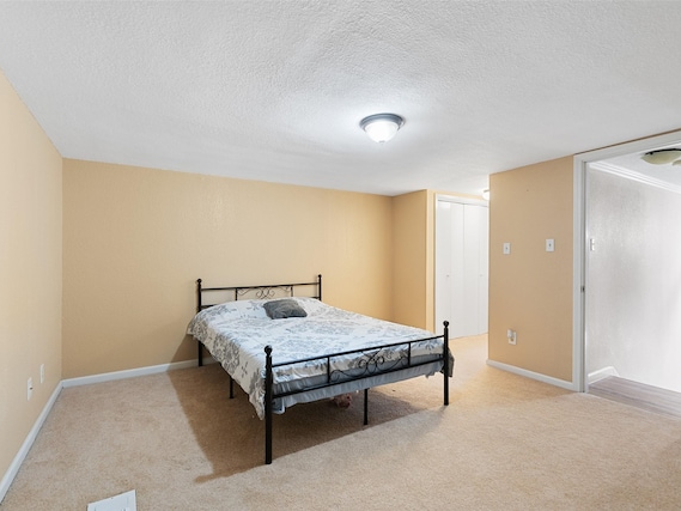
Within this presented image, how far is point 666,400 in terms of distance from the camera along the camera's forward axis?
10.7 feet

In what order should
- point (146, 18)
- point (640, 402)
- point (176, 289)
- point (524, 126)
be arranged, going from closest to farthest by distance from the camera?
point (146, 18) < point (524, 126) < point (640, 402) < point (176, 289)

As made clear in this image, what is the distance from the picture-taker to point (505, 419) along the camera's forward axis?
279 cm

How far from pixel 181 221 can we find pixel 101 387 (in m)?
1.82

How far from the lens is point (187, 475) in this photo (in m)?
2.06

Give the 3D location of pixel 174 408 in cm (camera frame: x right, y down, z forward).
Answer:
(-138, 127, 295)

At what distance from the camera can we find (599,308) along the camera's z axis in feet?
12.9

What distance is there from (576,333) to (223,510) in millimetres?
3290

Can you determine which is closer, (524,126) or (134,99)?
(134,99)

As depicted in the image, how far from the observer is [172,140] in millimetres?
2952

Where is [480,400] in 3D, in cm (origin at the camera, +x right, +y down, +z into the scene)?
(122, 127, 316)

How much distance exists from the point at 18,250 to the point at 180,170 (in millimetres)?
2027

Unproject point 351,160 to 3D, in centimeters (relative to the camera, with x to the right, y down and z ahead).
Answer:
(11, -95, 362)

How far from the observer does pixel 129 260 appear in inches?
146

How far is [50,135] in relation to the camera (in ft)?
9.25

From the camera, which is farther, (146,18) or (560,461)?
(560,461)

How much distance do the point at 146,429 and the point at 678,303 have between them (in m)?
6.61

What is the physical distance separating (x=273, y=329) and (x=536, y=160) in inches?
122

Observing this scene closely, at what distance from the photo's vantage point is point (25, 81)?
1.97 meters

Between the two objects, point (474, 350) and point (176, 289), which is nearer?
point (176, 289)

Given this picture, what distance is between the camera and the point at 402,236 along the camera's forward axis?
547 cm

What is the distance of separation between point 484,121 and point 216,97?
1.83 m

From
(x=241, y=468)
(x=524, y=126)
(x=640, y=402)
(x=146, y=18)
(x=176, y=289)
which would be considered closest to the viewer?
(x=146, y=18)
